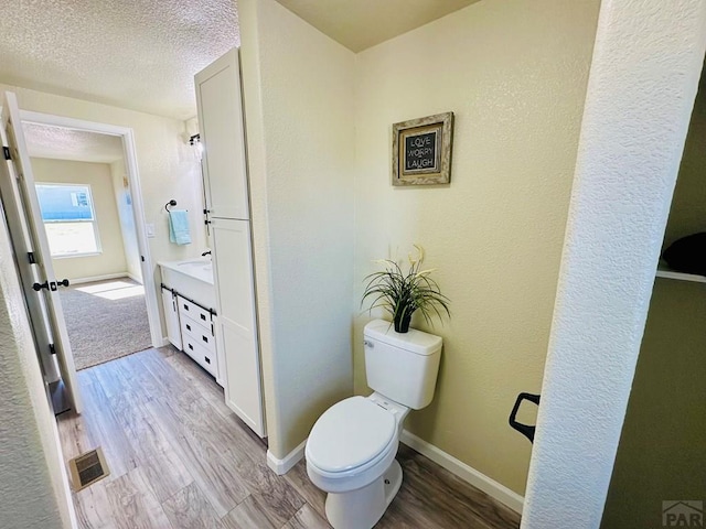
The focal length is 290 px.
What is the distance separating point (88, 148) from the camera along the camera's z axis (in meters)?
4.03

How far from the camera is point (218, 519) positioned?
1.35 m

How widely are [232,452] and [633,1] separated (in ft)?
7.54

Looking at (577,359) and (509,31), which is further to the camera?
(509,31)

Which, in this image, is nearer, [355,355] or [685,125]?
[685,125]

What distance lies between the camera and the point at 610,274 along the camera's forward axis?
21.4 inches

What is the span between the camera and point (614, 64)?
508mm

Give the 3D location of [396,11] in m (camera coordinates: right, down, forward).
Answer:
(0.19, -1.10, 1.26)

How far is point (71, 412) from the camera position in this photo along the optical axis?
6.75ft

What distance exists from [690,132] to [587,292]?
2.51 feet

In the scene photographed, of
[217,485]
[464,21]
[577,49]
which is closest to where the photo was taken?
[577,49]

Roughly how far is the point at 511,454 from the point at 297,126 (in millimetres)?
1872

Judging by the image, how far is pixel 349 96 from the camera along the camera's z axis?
1.64m

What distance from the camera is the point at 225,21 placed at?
146cm

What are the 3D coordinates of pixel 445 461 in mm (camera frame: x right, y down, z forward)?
(514, 1100, 1621)

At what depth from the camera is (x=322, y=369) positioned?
1.74m

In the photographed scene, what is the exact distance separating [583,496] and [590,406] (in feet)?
0.72

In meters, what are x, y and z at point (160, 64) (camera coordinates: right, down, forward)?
(-1.23, -1.28, 1.85)

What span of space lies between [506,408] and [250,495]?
4.39 ft

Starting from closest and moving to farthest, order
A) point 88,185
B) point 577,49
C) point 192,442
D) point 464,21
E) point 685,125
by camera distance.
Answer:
point 685,125, point 577,49, point 464,21, point 192,442, point 88,185

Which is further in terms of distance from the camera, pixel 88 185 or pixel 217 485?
pixel 88 185

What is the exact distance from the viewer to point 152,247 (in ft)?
9.13

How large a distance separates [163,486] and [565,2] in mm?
2755
